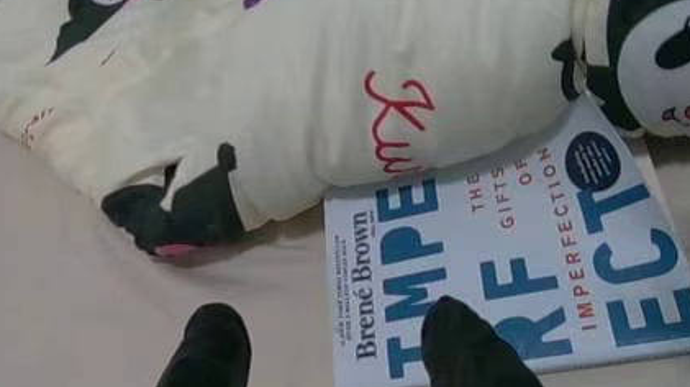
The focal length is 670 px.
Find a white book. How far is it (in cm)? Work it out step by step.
Position in the image: (515, 261)
Edge pixels: (325, 267), (666, 221)
Apparent size = √((666 - 325)² + (267 - 221)²) = 344 px
Physical size ≈ 19.7 cm
Depth = focal length · physical size / apparent size = 670 · 19.7 / 344 = 38.4 cm
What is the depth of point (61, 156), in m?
0.626
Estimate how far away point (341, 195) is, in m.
0.455
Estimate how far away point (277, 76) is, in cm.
41.4
